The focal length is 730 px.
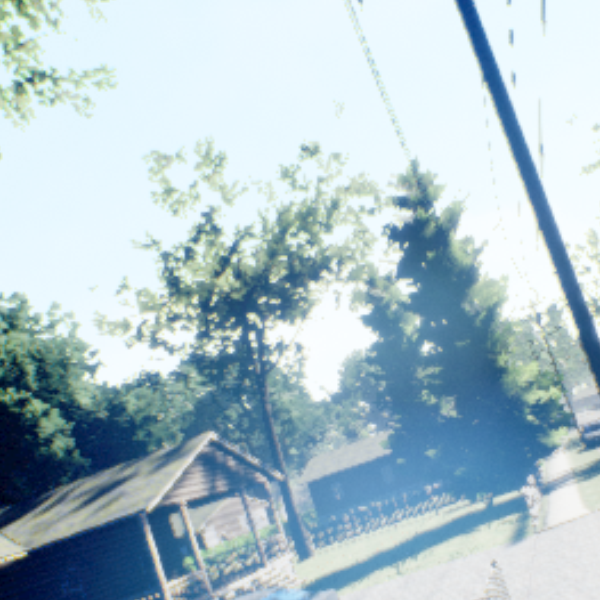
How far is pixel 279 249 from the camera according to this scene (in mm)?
41389

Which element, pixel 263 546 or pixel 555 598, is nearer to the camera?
pixel 555 598

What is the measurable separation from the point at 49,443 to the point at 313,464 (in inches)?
987

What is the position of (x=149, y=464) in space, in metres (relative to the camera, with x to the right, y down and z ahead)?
(-5.33, 6.15, 27.24)

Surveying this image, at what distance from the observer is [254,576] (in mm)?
27435

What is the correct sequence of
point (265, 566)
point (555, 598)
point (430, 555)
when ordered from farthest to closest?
point (265, 566) > point (430, 555) > point (555, 598)

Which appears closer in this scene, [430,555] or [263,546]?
[430,555]

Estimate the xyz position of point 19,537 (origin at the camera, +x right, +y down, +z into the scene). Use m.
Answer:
(-9.18, 8.07, 25.24)

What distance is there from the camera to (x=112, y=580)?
2830 centimetres

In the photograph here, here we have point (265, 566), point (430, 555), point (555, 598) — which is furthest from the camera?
point (265, 566)

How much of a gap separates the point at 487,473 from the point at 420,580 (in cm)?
1191

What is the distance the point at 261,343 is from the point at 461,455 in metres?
16.8

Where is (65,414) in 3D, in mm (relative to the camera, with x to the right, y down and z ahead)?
(-17322, 9038, 57941)

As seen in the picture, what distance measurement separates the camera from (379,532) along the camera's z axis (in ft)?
129

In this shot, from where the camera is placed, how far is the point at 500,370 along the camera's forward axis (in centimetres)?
3140

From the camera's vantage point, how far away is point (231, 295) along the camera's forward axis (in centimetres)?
3710

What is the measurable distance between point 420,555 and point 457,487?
774 cm

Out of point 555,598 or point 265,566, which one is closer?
point 555,598

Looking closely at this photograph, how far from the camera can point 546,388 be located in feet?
103

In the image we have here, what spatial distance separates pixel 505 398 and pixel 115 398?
36018 millimetres

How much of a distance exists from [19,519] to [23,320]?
1364 inches

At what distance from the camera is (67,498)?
2758cm

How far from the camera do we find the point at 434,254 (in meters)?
31.4
